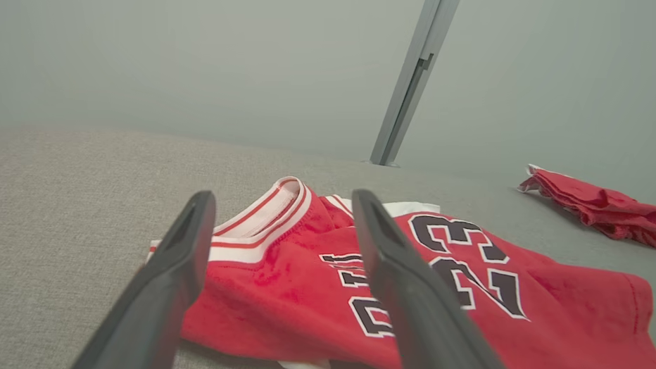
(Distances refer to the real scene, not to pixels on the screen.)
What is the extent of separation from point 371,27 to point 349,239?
1.799 ft

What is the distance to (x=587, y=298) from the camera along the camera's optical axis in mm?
303

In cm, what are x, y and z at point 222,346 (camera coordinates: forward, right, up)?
(18.9, -5.9, -9.1)

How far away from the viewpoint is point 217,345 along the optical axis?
0.19 meters

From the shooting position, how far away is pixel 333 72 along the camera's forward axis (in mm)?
721

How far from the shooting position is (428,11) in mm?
695

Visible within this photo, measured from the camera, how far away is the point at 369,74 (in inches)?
29.02

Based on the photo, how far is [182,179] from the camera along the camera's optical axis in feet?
1.16

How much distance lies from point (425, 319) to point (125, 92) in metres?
0.78

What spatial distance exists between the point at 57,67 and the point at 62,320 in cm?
65.2

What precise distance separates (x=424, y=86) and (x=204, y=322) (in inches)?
28.28

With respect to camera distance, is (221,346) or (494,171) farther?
(494,171)

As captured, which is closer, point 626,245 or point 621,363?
point 621,363

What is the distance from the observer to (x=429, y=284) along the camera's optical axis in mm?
73

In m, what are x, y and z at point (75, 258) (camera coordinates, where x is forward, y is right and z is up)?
(0.232, -0.183, -0.054)

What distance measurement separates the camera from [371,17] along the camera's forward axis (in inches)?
26.70

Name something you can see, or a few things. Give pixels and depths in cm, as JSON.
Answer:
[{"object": "post", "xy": [424, 55], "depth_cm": 74.7}]
